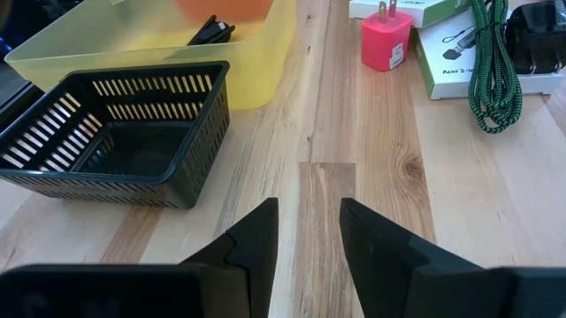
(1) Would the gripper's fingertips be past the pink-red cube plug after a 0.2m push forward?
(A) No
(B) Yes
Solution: (B)
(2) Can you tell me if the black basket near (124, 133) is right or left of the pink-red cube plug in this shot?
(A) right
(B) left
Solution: (B)
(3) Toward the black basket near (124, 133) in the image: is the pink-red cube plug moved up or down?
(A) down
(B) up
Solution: (A)
